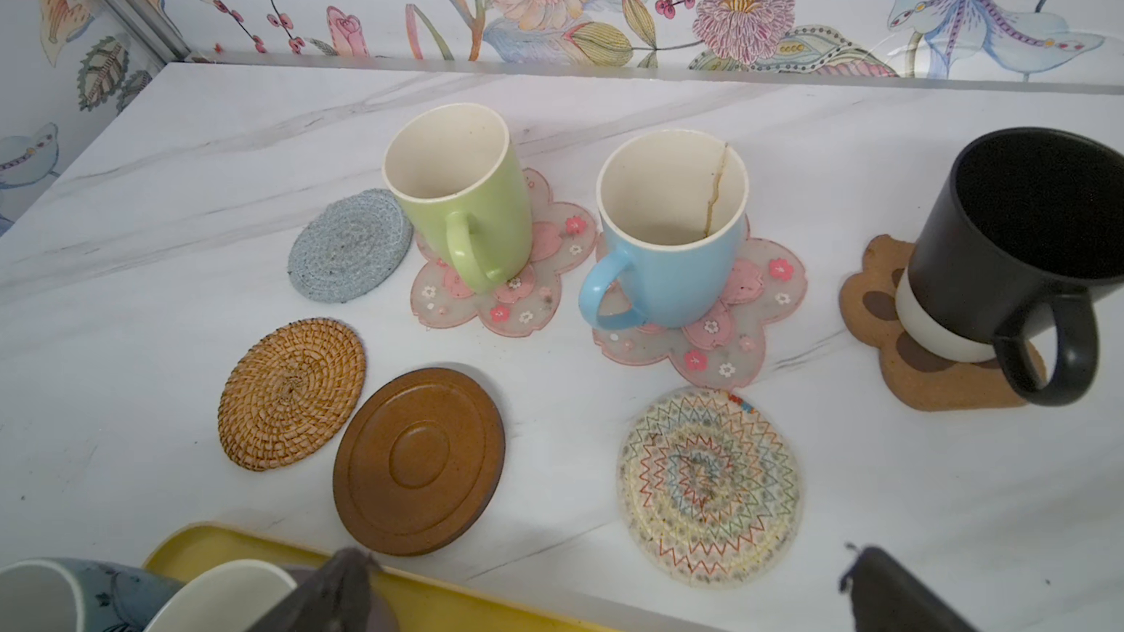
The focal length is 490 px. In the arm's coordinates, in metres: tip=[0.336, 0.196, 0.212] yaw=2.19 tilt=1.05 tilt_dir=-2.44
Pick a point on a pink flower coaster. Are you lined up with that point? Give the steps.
Pink flower coaster: at (565, 246)
Where the gripper would land if lowered vertically: (649, 613)
Gap right in the image ≈ -0.053 m
Gap up in the image ≈ 0.233 m
Image right, in the arm's axes = (cos(yaw), sin(yaw)) = (cos(2.19), sin(2.19)) = (-0.580, 0.814)
Image up, in the arm's axes = (-sin(yaw), cos(yaw)) = (-0.814, -0.580)
Move = gap right × image right + gap up × image up = -0.053 × (-0.580, 0.814) + 0.233 × (-0.814, -0.580) = (-0.159, -0.178) m
Target = tip + move = (0.336, 0.196) + (-0.159, -0.178) = (0.177, 0.018) m
Length of the move = √((-0.159)² + (-0.178)²) = 0.239 m
Lined up (within 0.02 m)? 0.239 ≥ 0.02, so no
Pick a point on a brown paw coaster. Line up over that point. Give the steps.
Brown paw coaster: at (870, 264)
Where the gripper would land if lowered vertically: (649, 613)
Gap right in the image ≈ 0.166 m
Gap up in the image ≈ 0.193 m
Image right, in the arm's axes = (cos(yaw), sin(yaw)) = (cos(2.19), sin(2.19)) = (-0.580, 0.814)
Image up, in the arm's axes = (-sin(yaw), cos(yaw)) = (-0.814, -0.580)
Move = gap right × image right + gap up × image up = 0.166 × (-0.580, 0.814) + 0.193 × (-0.814, -0.580) = (-0.253, 0.023) m
Target = tip + move = (0.336, 0.196) + (-0.253, 0.023) = (0.083, 0.219) m
Length of the move = √((-0.253)² + 0.023²) = 0.254 m
Lined up before moving (within 0.02 m)? 0.254 ≥ 0.02, so no
